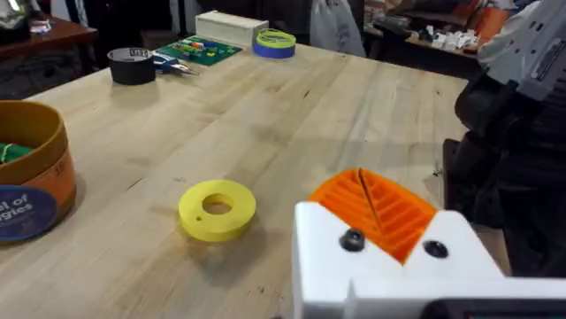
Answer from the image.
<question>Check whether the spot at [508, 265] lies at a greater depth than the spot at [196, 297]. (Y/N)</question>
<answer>Y</answer>
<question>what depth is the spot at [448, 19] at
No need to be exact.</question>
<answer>167 centimeters</answer>
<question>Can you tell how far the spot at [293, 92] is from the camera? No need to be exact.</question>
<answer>69 centimeters</answer>
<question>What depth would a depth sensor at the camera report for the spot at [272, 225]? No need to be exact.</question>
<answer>38 centimeters</answer>
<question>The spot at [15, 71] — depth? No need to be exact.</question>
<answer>266 centimeters</answer>
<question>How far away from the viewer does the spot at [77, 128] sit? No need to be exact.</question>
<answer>50 centimeters</answer>
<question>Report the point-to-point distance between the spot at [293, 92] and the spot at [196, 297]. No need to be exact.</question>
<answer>49 centimeters</answer>
